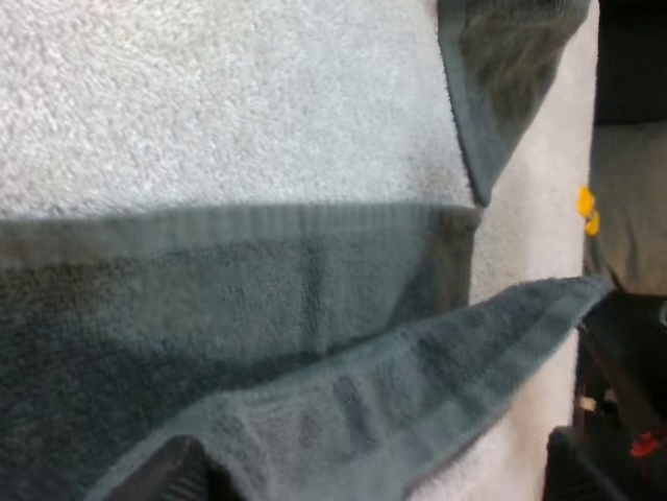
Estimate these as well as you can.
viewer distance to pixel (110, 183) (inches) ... 6.6
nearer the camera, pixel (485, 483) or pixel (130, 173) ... pixel (130, 173)
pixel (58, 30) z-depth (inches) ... 6.0
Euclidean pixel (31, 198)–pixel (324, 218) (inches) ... 4.7
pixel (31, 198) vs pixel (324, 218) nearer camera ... pixel (31, 198)
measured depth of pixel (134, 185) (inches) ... 6.9
